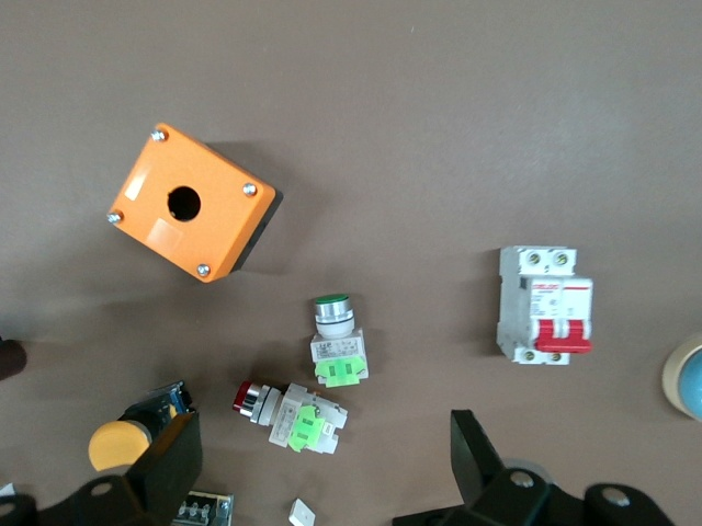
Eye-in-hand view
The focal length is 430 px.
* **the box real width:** 10 centimeters.
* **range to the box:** 28 centimeters.
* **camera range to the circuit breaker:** 26 centimeters.
